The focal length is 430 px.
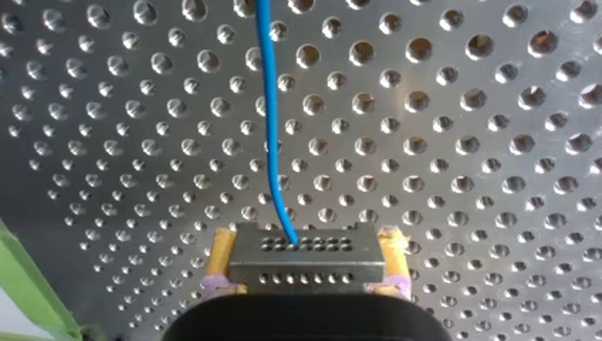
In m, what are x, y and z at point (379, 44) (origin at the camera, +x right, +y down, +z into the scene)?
(0.027, -0.049, 0.152)

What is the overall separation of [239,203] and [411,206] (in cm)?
8.3

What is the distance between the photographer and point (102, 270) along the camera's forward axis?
270 mm

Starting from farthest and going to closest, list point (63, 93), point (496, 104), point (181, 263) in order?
point (181, 263), point (63, 93), point (496, 104)

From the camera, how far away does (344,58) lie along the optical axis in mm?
158

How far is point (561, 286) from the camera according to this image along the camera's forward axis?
0.209m

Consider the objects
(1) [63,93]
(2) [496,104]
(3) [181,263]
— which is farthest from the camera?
(3) [181,263]

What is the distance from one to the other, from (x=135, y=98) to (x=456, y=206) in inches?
5.82

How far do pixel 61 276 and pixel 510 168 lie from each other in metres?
0.273

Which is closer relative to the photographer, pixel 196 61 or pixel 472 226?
pixel 196 61

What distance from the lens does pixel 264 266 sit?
0.391 ft

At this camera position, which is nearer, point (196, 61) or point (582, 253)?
point (196, 61)

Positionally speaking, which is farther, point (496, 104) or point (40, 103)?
point (40, 103)

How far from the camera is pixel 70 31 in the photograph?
17.0cm

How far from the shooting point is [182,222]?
0.749ft

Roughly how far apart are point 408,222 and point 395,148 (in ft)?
0.140

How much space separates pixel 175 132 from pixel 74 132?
0.170ft

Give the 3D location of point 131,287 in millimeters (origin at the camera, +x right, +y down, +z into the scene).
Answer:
(-110, 67, 276)

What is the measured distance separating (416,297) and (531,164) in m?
0.099

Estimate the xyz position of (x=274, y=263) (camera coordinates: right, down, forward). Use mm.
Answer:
(-8, 23, 119)

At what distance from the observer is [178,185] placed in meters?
0.212

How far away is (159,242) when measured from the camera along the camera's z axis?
0.242 meters

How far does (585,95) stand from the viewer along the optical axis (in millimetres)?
154
